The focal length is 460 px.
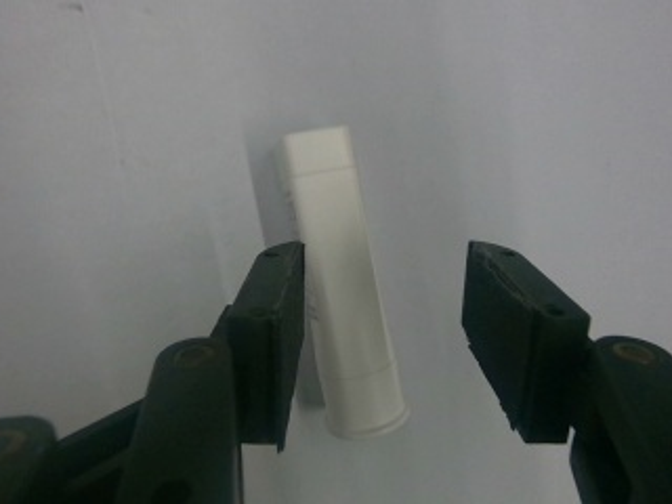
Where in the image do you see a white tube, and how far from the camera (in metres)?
(341, 284), 0.130 metres

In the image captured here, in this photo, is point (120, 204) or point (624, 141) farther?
point (624, 141)

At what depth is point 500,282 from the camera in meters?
0.084

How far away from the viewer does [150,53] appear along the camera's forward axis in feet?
0.427

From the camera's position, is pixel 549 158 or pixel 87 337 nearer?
pixel 87 337

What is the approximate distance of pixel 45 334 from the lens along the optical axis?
0.129 meters

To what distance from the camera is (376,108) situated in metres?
0.150

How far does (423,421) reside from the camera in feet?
0.543

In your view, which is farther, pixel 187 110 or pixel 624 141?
pixel 624 141

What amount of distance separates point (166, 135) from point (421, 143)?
0.266ft

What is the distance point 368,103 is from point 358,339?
0.076 meters

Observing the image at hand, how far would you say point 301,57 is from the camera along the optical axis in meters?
0.142

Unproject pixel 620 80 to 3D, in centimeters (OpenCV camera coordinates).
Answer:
(11.1, -6.7, 17.5)

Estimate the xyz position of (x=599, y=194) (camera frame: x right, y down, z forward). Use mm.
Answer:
(104, -23, 178)

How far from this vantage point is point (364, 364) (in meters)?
0.133

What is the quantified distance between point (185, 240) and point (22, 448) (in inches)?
3.50

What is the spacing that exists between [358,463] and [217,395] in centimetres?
11.6

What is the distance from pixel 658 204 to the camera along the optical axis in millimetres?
186
